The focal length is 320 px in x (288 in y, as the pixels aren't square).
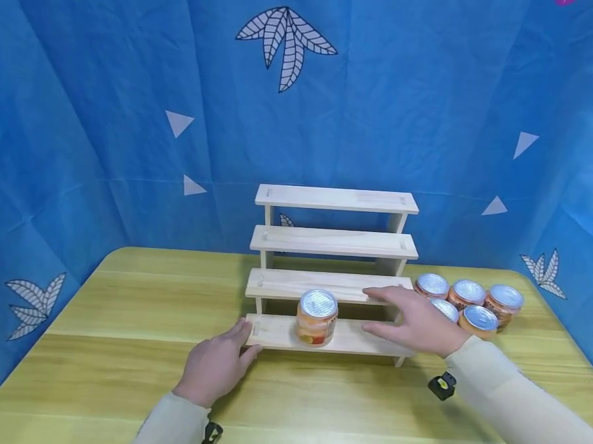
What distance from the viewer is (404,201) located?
1.983 ft

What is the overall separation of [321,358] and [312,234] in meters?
0.244

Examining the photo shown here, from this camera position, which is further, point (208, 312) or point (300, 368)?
point (208, 312)

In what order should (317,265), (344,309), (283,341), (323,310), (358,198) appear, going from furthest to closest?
1. (344,309)
2. (317,265)
3. (358,198)
4. (283,341)
5. (323,310)

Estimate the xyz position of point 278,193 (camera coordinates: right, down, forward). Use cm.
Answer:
(-3.4, -5.8, 60.9)

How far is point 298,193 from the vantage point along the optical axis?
2.007 feet

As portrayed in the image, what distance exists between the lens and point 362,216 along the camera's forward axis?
70.5 centimetres

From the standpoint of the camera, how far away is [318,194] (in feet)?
2.003

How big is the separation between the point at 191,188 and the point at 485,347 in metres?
0.592

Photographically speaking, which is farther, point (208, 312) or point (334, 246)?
point (208, 312)

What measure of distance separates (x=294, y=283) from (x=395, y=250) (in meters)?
0.194

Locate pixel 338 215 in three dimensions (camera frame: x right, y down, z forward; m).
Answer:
(0.092, -0.015, 0.705)

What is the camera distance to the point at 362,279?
57.8 centimetres

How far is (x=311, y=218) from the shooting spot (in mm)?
716

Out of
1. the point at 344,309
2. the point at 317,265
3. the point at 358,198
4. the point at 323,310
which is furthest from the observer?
the point at 344,309

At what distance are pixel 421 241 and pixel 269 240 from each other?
1.237ft

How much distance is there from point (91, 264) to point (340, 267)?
1.817 feet

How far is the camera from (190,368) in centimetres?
45.8

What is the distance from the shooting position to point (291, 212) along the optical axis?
71.5cm

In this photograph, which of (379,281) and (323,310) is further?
(379,281)

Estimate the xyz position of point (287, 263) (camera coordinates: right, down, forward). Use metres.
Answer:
(-0.020, 0.110, 0.766)

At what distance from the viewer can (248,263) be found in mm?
767

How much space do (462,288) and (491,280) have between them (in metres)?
0.168
